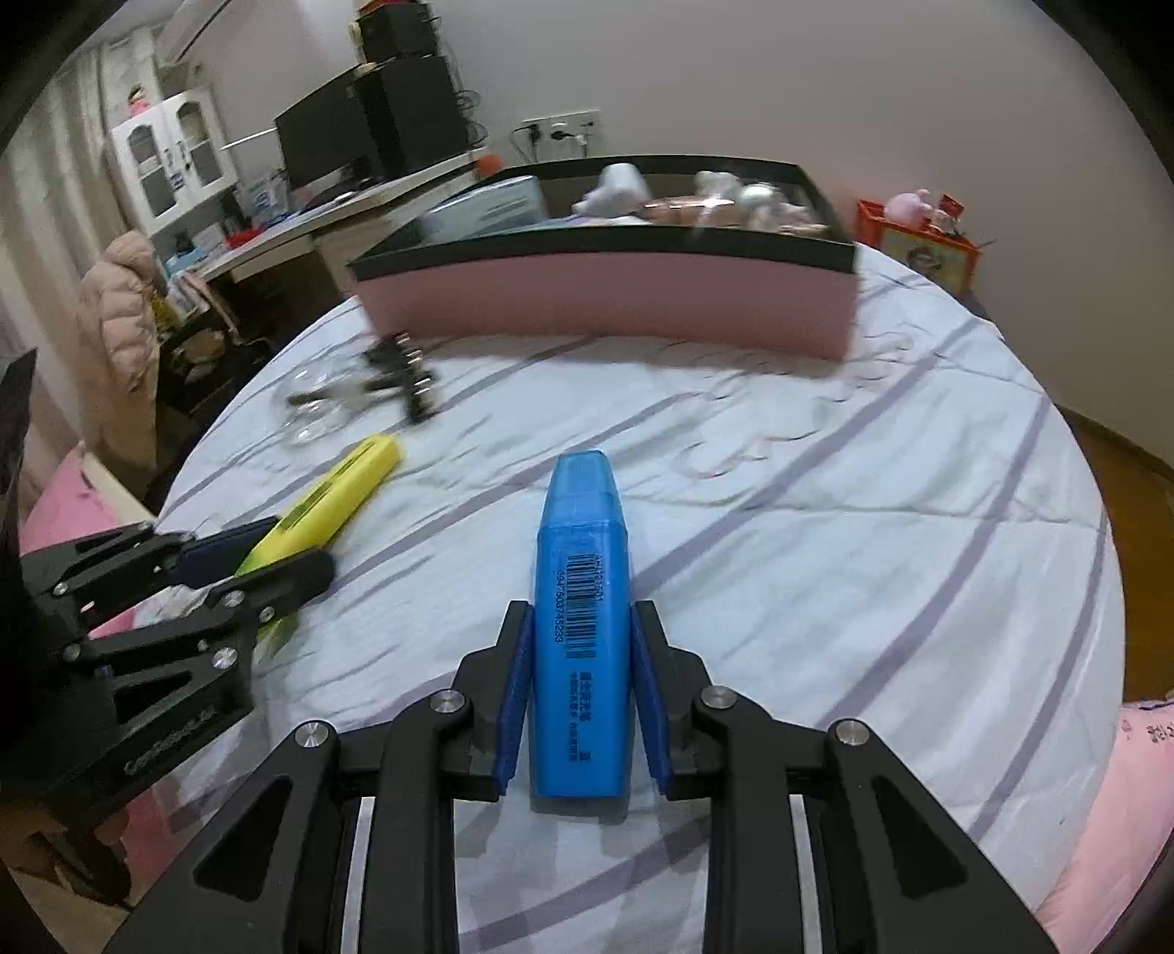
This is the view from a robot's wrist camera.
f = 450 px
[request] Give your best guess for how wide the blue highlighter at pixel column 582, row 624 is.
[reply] around 0.023 m
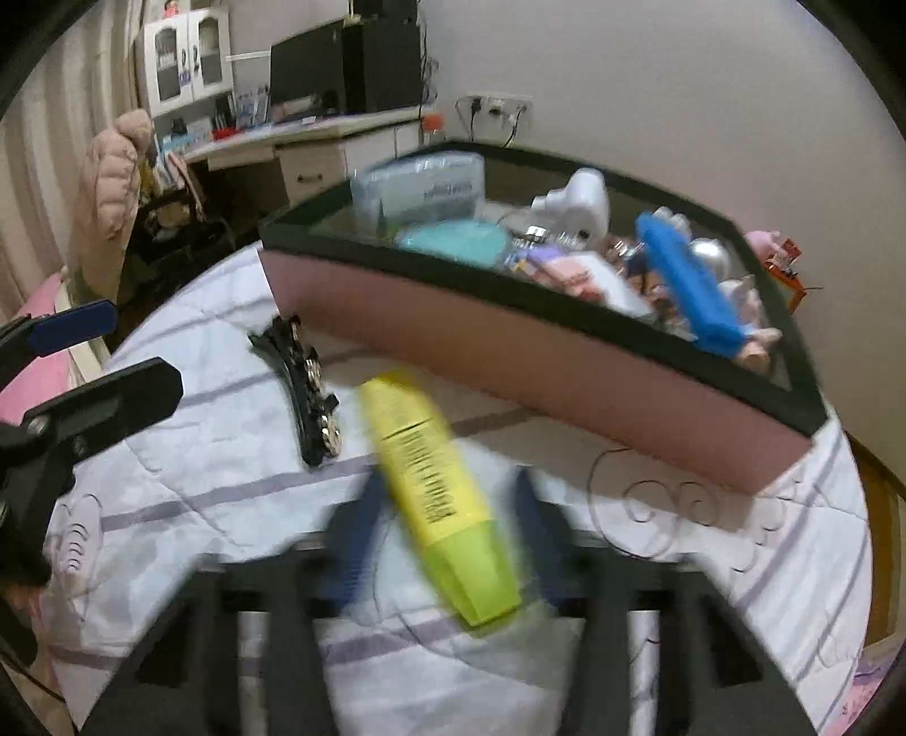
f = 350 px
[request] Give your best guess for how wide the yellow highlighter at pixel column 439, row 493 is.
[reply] around 0.027 m
